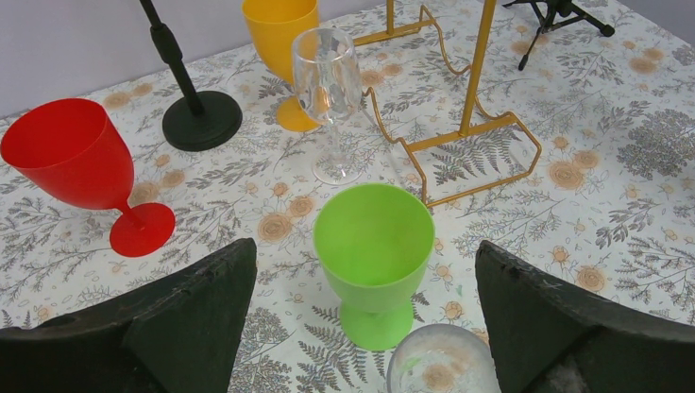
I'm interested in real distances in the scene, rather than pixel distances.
est. distance pixel (612,20) to pixel (426,246)	26 in
closer one (pixel (681,318), pixel (612,20))	Pixel (681,318)
depth offset pixel (265,313) relative to pixel (625,378)	14 in
